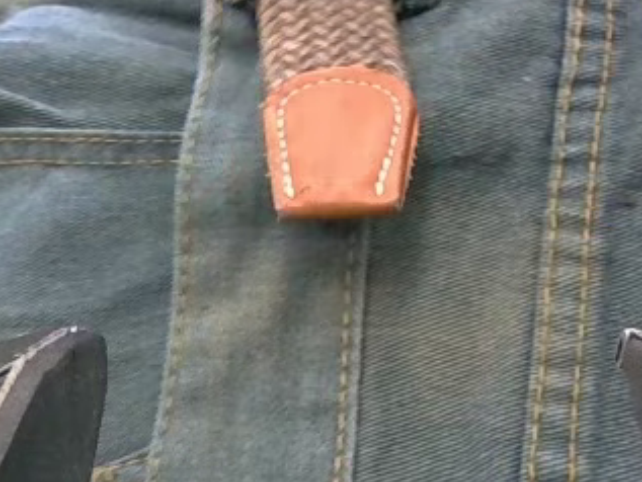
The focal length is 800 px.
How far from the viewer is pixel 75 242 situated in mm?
181

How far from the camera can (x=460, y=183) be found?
6.33 inches

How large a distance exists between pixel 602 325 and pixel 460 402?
2.8 centimetres

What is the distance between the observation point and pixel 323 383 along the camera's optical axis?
5.85 inches

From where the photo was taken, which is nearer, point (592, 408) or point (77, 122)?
point (592, 408)

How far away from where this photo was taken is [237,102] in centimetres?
17.7

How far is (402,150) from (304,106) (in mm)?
22

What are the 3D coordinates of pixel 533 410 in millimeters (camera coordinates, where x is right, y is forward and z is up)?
(37, 138, -29)

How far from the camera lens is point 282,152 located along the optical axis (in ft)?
0.51

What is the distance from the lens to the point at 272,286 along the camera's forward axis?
158 mm

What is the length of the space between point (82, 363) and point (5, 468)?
0.03m

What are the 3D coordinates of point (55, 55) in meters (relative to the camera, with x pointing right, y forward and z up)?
(-0.065, 0.198, 0.045)

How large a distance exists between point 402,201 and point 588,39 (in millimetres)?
53

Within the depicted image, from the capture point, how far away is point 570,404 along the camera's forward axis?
0.14 metres

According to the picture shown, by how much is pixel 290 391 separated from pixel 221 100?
6.7cm

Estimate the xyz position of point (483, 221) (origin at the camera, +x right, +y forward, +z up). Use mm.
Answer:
(31, 156, 3)

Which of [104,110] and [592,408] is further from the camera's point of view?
[104,110]

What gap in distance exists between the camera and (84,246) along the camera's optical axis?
0.18m

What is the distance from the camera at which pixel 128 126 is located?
0.19 metres

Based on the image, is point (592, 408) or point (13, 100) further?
point (13, 100)

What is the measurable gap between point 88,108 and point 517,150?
0.332 ft
